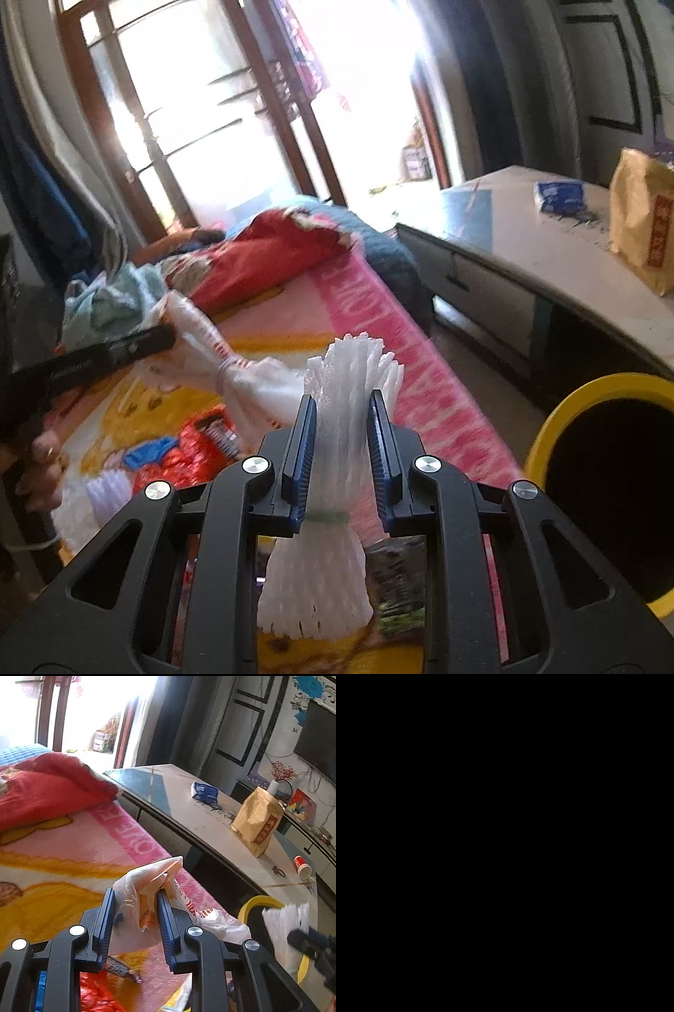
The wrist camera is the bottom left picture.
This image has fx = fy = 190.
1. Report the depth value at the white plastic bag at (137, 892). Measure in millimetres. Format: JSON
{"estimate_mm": 111}
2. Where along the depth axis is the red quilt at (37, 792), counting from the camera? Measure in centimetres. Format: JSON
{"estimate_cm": 32}
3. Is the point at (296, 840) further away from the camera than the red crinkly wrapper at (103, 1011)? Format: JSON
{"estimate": true}
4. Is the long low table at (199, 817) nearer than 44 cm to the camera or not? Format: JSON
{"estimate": false}
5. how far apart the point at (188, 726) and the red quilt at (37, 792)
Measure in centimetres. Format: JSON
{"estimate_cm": 204}
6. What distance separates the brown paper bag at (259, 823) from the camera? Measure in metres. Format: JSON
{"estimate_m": 0.73}
